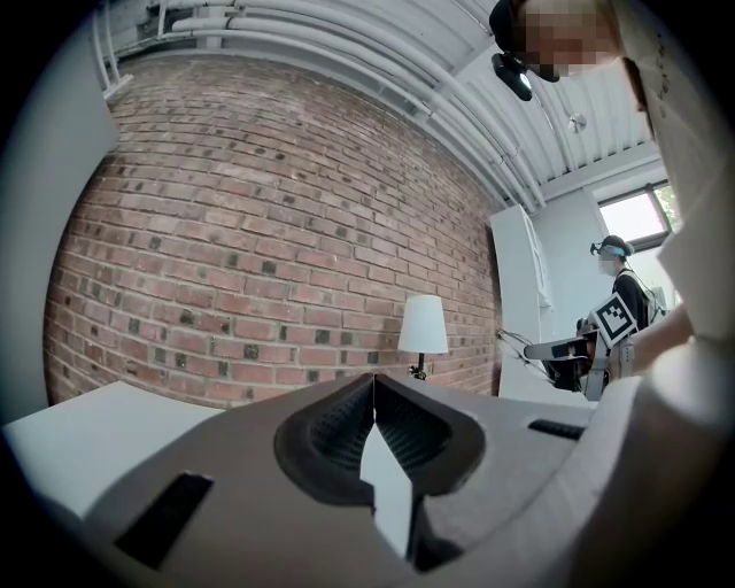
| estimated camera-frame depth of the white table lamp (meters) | 0.48 |
